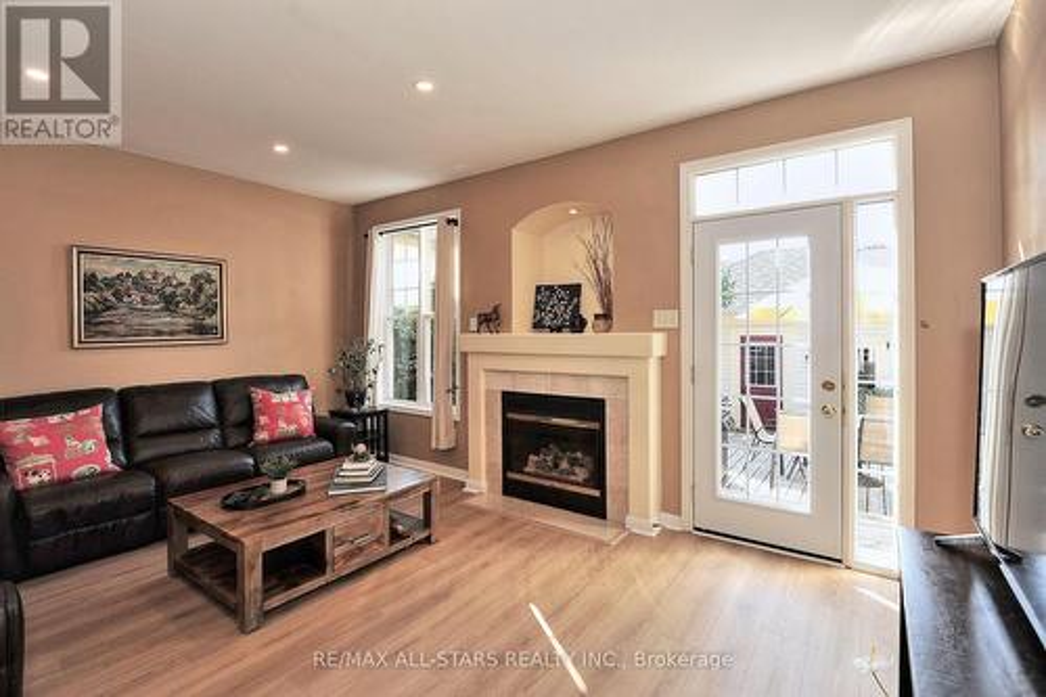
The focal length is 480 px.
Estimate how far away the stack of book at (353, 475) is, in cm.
281.6
